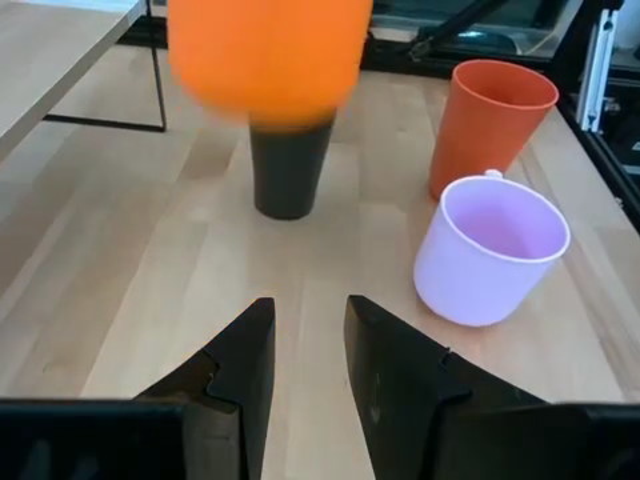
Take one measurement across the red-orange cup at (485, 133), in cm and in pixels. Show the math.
Real size ≈ 7.1 cm
Edge pixels: (442, 123), (525, 143)
Size in pixels = √((525 - 442)² + (143 - 123)²) = 85 px
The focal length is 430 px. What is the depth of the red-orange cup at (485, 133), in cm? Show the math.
Distance = focal length · real size / size in pixels = 430 · 7.1 / 85 = 35.9 cm
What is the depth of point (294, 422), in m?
0.286
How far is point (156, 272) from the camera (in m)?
0.364
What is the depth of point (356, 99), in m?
0.589
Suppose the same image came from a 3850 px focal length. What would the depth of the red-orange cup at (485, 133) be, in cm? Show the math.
Distance = focal length · real size / size in pixels = 3850 · 7.1 / 85 = 321.6 cm
